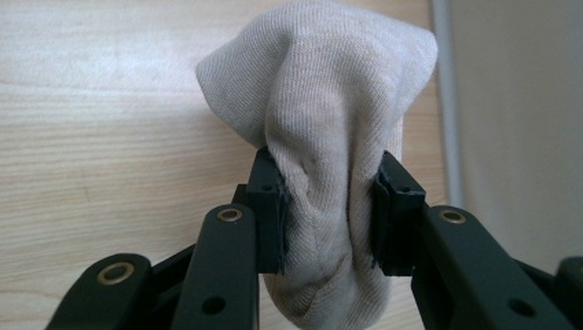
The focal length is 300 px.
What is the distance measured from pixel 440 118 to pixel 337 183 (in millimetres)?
136

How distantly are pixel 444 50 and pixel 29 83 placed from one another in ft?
0.730

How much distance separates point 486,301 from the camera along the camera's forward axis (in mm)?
50

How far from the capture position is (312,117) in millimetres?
85

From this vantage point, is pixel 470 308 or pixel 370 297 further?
pixel 370 297

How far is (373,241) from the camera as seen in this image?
0.091 meters

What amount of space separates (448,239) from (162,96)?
0.450ft

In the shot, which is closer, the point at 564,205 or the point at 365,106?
the point at 365,106

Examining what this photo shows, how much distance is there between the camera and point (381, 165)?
9.4 cm

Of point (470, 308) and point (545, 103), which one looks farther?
point (545, 103)

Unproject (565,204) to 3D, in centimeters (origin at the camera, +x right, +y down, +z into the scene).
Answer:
(15.6, 2.2, 16.8)

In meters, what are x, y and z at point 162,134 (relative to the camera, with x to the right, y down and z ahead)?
(-0.064, -0.016, 0.148)

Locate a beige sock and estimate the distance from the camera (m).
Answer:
(330,124), 0.087 m

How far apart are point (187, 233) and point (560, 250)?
8.30 inches

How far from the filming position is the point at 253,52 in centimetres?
9.0

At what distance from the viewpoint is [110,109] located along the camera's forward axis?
14.1cm

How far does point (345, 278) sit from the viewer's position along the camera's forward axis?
9.1 centimetres

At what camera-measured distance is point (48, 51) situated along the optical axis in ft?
0.436
